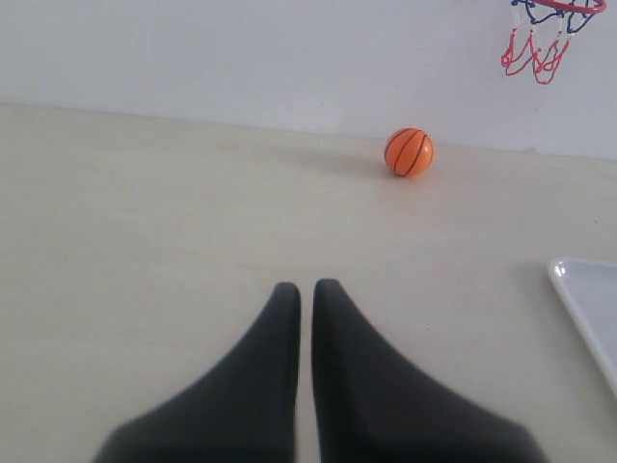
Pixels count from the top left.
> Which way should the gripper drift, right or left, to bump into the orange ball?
right
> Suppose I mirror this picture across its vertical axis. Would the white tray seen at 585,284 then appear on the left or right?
left
